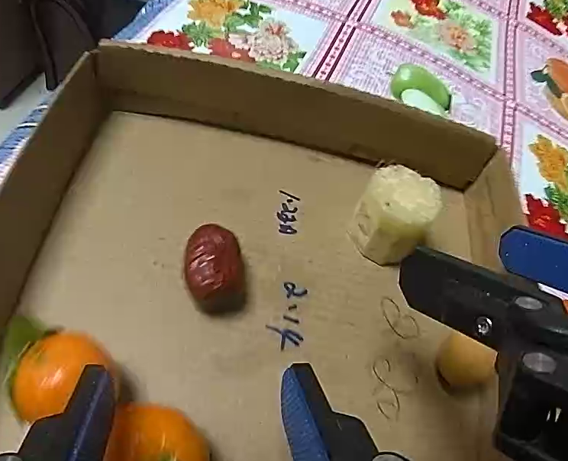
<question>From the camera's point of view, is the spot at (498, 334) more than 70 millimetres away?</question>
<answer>yes</answer>
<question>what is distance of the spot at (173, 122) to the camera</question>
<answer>About 225 millimetres.</answer>
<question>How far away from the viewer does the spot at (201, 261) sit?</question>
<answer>165 millimetres from the camera.</answer>
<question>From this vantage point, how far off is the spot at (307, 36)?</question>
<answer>Estimated at 294 millimetres.</answer>
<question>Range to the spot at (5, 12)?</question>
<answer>It's about 1036 millimetres away.</answer>
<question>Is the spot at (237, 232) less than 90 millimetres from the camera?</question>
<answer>no</answer>
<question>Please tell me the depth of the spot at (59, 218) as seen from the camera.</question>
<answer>Roughly 183 millimetres from the viewpoint.</answer>
